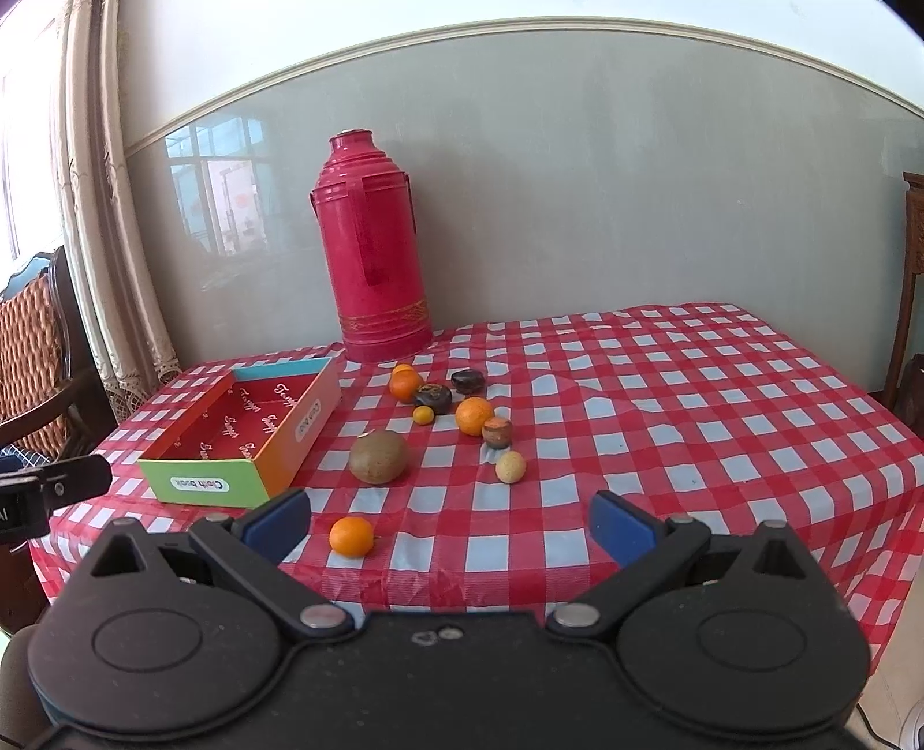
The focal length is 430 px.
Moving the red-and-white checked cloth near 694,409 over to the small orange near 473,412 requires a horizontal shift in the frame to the left.
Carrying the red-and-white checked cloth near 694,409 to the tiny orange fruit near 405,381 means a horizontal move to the left in the frame.
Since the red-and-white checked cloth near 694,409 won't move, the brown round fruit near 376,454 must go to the right in the image to meet it.
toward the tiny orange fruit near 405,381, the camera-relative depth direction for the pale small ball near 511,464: farther
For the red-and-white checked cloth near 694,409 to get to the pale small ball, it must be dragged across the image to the left.
